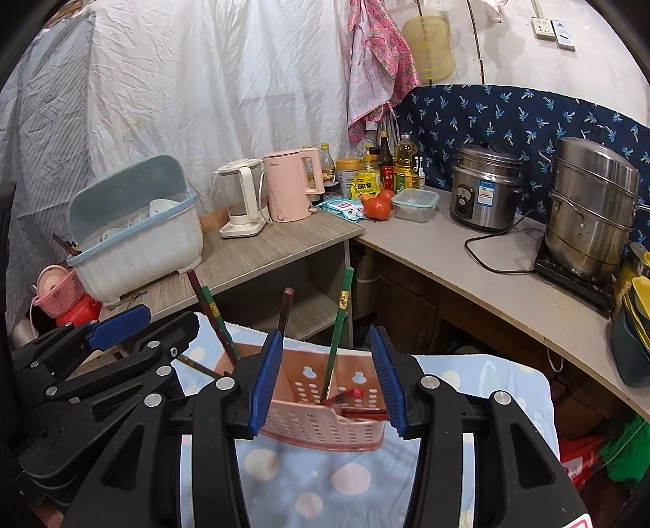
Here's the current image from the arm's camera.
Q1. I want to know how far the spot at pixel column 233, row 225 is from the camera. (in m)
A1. Maybe 0.774 metres.

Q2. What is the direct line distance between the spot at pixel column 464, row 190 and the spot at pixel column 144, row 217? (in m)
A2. Just about 0.984 metres.

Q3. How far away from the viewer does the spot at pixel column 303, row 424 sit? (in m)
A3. Around 0.235 metres.

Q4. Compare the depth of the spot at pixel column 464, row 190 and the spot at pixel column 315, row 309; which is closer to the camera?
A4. the spot at pixel column 464, row 190

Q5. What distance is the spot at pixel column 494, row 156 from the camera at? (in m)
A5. That's 0.562 metres.

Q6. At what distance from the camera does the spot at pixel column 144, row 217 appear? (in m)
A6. Close to 0.601 metres.

